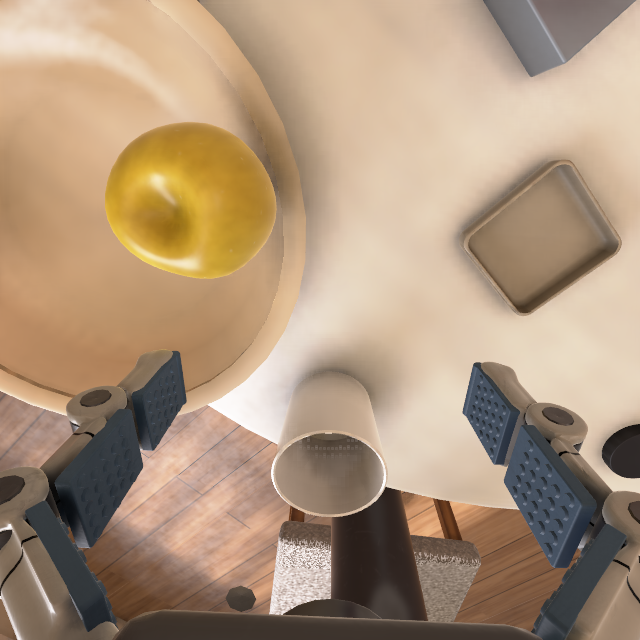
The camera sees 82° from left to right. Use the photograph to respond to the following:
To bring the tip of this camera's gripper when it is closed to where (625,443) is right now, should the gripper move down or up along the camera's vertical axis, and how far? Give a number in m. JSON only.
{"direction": "down", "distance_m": 0.098}

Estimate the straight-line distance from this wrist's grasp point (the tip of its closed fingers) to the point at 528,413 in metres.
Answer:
0.067

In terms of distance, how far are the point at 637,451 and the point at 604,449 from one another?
0.026 metres

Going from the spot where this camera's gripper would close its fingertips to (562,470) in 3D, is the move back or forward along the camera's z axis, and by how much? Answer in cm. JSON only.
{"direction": "back", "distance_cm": 5.2}

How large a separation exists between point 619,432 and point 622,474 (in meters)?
0.047

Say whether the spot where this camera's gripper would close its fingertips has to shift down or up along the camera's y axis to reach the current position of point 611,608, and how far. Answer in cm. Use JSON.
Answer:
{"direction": "down", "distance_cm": 2.6}

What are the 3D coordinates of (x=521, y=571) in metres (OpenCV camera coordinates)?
(0.878, 1.096, 1.593)

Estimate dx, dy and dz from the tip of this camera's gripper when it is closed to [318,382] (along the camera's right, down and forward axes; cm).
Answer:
(-0.3, 3.4, 19.3)

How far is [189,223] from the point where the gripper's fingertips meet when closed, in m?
0.092

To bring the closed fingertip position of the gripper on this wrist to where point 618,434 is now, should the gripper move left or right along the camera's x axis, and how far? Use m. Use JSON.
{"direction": "right", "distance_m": 0.296}

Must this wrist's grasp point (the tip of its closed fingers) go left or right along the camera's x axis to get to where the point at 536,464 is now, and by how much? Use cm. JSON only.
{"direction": "right", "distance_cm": 5.3}

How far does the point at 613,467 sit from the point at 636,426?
0.048 metres

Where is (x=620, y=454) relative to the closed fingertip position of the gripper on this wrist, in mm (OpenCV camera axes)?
(297, 111, 225)

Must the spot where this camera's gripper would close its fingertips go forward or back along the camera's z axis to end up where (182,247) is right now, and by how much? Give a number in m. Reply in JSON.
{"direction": "forward", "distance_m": 0.025}

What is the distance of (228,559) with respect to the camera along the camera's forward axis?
5.308 feet

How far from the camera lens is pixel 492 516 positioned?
1.464m

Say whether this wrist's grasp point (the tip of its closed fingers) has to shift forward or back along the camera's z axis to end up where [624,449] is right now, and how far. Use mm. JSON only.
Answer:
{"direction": "forward", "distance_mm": 222}

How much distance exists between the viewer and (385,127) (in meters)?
0.266

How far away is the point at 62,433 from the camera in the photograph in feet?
4.449

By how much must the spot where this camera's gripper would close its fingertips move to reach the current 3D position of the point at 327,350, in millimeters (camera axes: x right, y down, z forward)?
(5, 6, 202)
